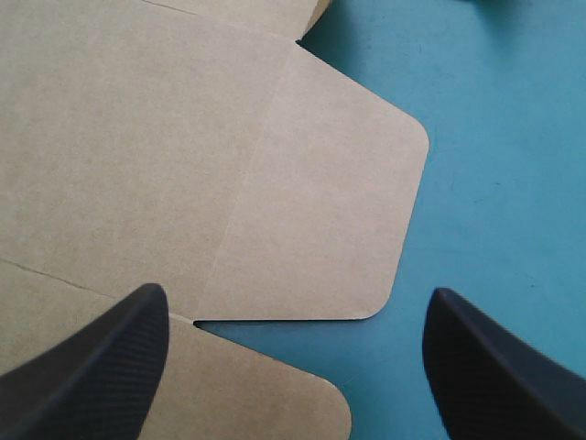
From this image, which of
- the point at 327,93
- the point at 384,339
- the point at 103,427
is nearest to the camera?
the point at 103,427

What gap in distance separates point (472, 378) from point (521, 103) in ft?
0.841

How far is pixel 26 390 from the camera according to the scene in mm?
71

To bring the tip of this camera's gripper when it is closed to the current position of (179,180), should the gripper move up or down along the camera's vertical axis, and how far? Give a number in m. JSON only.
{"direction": "up", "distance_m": 0.044}

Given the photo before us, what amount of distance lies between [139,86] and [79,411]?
10.25 inches

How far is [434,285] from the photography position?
0.851ft

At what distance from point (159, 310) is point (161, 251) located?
6.04 inches

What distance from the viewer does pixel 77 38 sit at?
1.035 ft

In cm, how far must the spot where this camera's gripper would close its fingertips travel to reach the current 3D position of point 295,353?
13.4

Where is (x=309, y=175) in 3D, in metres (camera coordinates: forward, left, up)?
(0.281, -0.011, 0.014)

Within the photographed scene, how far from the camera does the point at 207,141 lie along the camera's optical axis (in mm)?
288

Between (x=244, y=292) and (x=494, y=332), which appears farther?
(x=244, y=292)

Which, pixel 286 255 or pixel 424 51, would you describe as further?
pixel 424 51

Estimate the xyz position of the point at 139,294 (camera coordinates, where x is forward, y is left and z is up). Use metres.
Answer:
(0.110, 0.037, -0.023)

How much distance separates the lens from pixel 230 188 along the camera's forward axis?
27.6 centimetres

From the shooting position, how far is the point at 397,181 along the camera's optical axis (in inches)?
11.04

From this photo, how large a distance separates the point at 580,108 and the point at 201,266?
0.264 meters

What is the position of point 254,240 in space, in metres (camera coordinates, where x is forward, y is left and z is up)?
(0.265, 0.022, -0.025)

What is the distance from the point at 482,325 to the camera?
0.320 feet

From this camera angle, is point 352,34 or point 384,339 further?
point 352,34

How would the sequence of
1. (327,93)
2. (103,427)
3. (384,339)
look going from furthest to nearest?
(327,93)
(384,339)
(103,427)

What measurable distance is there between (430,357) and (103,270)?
0.200 m

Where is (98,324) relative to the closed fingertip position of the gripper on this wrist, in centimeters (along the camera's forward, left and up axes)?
(-2.7, 4.2, 0.6)

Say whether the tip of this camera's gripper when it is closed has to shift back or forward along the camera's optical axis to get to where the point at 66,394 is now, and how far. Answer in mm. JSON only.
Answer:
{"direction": "back", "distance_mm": 51}

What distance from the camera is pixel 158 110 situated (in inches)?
11.63

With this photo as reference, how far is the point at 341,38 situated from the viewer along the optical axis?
0.319m

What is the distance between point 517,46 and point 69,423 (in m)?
0.341
